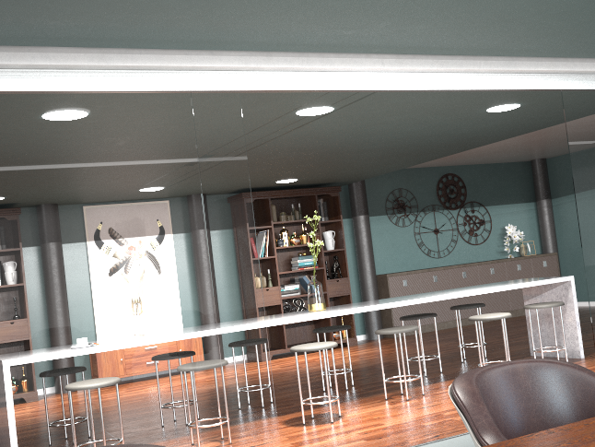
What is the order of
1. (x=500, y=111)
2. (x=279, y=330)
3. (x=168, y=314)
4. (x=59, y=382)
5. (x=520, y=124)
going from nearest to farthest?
(x=59, y=382), (x=168, y=314), (x=500, y=111), (x=520, y=124), (x=279, y=330)

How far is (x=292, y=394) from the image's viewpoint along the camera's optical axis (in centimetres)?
679

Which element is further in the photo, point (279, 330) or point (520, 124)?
point (279, 330)

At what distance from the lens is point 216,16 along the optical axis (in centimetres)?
315

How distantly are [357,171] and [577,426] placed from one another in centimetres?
788

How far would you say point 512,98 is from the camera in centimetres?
566

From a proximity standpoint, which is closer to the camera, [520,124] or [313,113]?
[313,113]

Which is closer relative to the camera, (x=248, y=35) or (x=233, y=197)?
(x=248, y=35)

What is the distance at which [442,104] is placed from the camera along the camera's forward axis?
18.4 ft

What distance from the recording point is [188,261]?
142 inches

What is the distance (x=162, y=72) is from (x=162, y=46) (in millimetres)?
161

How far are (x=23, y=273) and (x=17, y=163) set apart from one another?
1.45 feet

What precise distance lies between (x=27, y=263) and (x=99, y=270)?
11.5 inches

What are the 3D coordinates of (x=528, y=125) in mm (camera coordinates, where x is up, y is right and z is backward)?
(853, 2016, -7112)

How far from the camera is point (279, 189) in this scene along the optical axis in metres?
10.2

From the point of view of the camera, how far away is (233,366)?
3.65m

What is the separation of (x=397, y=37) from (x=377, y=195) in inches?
287

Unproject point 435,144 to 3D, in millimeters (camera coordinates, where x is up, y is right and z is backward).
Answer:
(740, 1288, -7623)

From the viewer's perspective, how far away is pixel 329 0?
3116 millimetres

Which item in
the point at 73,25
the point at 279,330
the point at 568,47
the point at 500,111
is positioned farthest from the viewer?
the point at 279,330

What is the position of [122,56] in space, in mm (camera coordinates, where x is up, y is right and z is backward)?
(702, -739, -3464)

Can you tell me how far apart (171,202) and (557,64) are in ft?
7.84

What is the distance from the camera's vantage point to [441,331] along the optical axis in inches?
416
